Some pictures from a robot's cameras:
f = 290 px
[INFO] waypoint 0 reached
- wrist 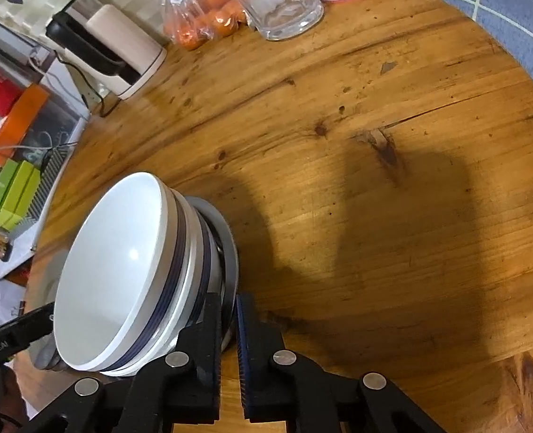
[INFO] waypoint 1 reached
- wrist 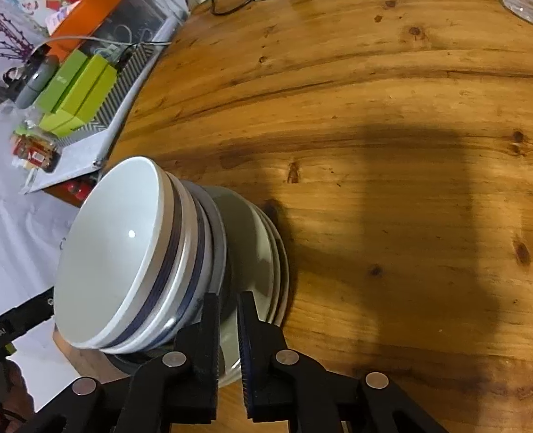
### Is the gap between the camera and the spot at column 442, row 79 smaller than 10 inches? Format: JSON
{"value": true}

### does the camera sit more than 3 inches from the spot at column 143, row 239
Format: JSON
{"value": true}

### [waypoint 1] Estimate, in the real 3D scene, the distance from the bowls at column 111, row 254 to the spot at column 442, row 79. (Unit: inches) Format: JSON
{"value_in": 10.9}

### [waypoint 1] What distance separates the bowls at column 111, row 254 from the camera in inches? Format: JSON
{"value_in": 6.8}

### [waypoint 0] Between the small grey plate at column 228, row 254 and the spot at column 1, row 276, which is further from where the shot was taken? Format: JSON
{"value": "spot at column 1, row 276"}

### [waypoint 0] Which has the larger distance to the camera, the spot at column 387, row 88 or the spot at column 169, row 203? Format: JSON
{"value": "spot at column 387, row 88"}

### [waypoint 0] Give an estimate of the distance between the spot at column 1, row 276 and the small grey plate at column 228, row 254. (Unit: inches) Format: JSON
{"value_in": 43.5}

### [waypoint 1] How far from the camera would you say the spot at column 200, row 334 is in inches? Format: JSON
{"value_in": 3.4}

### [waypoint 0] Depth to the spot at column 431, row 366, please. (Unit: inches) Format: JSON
{"value_in": 4.0}

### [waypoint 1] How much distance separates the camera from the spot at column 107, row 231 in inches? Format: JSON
{"value_in": 6.8}

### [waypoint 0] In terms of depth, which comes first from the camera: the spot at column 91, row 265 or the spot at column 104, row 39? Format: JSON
{"value": "spot at column 91, row 265"}

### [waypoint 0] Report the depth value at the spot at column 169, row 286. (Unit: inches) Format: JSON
{"value_in": 4.2}

